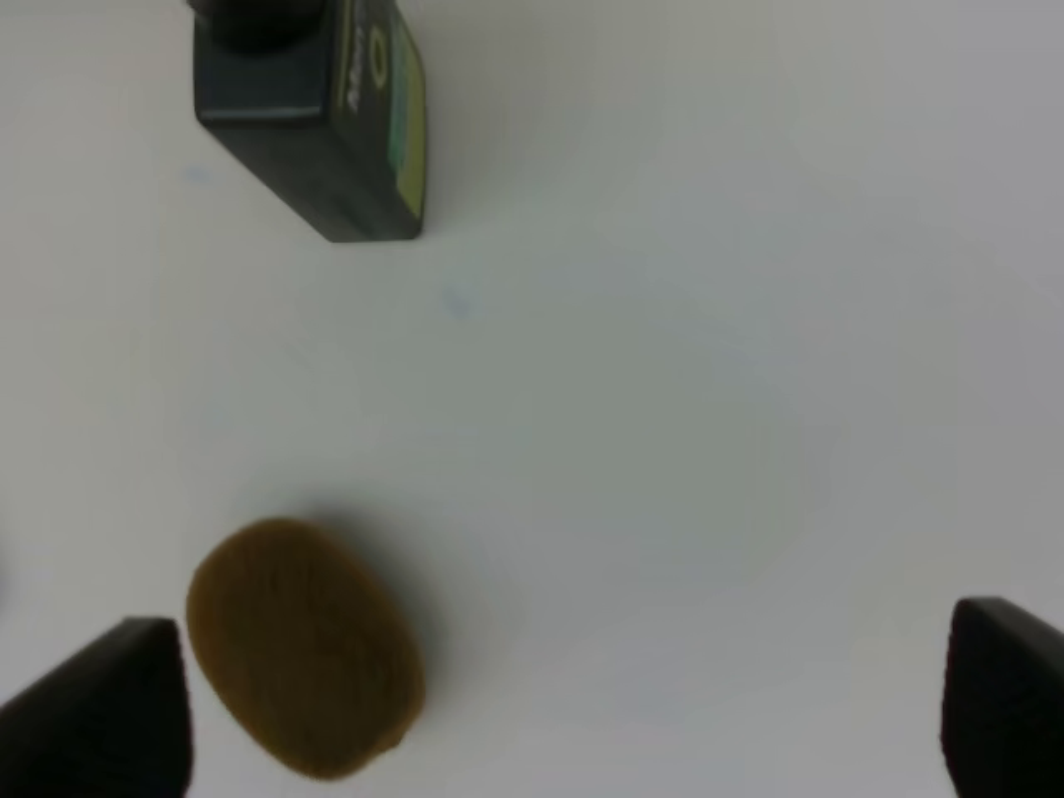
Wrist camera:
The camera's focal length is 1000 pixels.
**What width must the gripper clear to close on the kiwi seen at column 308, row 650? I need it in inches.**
Around 2.2 in

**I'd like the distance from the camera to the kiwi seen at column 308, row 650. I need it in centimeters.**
Around 29.6 cm

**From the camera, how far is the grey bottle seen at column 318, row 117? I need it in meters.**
Around 0.235 m

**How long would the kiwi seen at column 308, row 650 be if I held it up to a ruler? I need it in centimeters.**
Around 8.0 cm

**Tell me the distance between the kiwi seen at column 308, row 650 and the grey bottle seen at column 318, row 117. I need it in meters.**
Around 0.153 m

